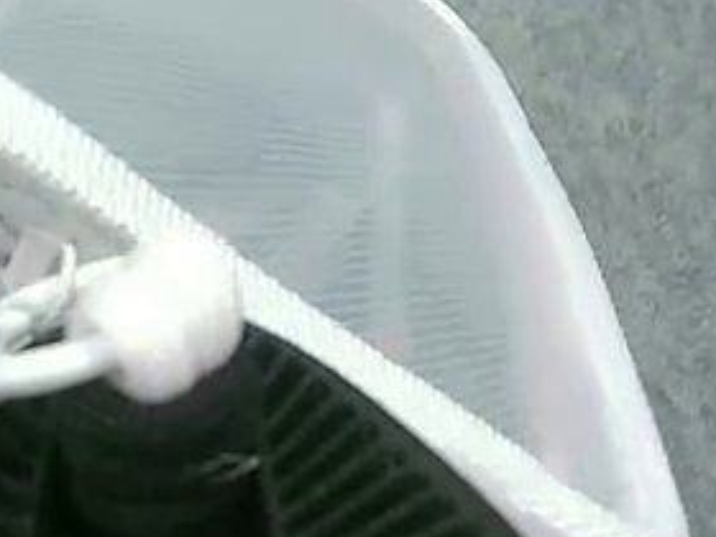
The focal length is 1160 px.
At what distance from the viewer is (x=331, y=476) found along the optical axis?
0.11 meters

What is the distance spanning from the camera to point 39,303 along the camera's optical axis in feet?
0.35

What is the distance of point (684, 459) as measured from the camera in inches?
13.44

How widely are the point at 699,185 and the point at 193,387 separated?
279 mm

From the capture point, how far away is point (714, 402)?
0.35 metres

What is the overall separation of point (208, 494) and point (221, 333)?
0.01 meters

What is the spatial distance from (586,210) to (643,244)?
0.064ft

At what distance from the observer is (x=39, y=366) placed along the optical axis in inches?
3.95

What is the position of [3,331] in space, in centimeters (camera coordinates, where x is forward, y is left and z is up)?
(10.4, 3.2, -0.6)

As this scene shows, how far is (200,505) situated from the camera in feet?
0.35

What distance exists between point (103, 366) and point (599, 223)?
10.18 inches

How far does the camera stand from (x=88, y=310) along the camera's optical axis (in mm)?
103

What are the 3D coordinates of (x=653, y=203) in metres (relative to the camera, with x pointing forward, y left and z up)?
(0.349, -0.086, 0.019)

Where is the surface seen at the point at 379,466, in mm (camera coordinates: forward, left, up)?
(108, -2, -18)

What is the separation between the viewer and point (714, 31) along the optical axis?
365mm

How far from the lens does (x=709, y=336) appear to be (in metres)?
0.35

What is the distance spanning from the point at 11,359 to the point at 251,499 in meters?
0.03
